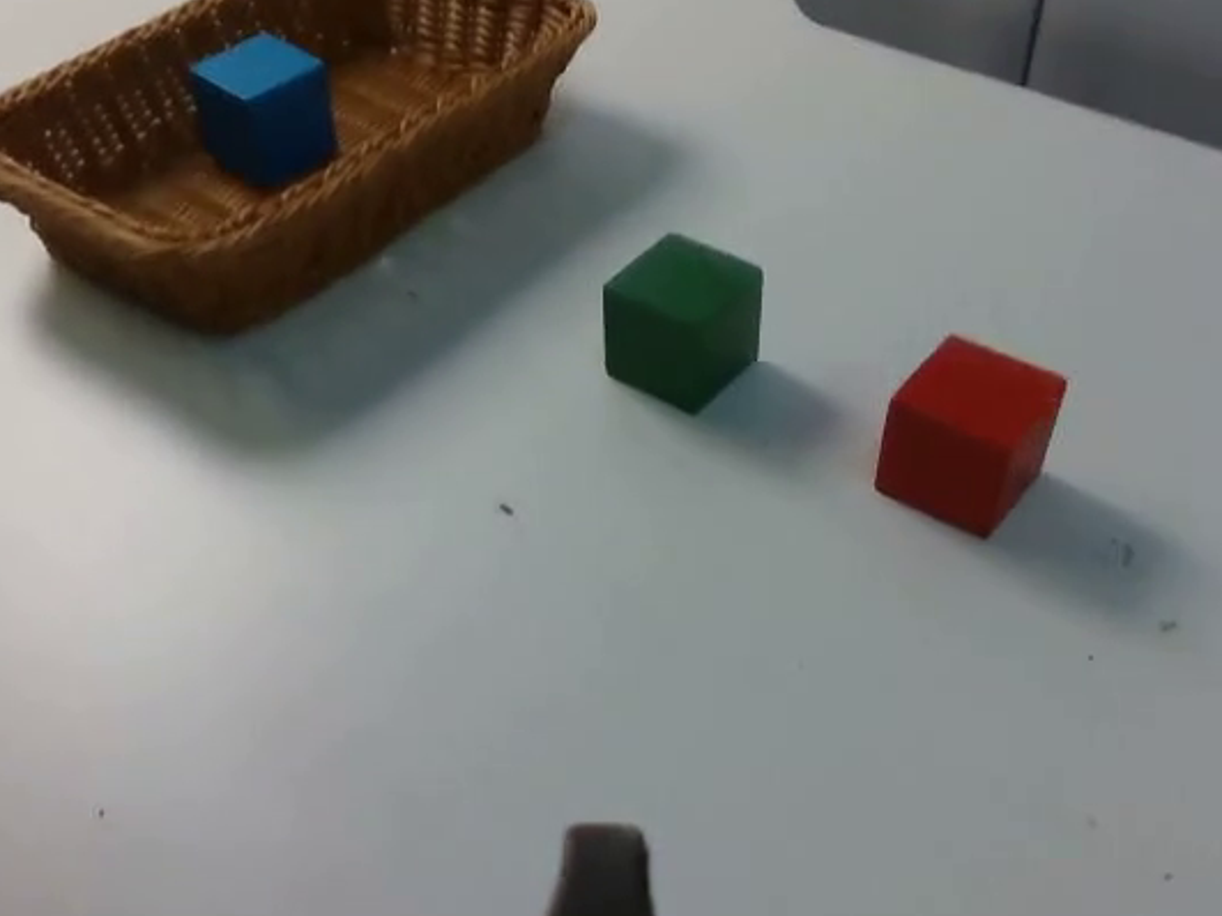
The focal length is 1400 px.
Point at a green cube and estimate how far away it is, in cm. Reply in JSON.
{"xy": [684, 316], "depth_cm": 57.6}
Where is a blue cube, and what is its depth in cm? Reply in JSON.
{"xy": [265, 111], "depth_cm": 69.6}
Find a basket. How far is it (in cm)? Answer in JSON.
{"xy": [233, 302], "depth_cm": 64.1}
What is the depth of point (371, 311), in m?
0.67
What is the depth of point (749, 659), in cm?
51.4
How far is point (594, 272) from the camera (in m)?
0.68
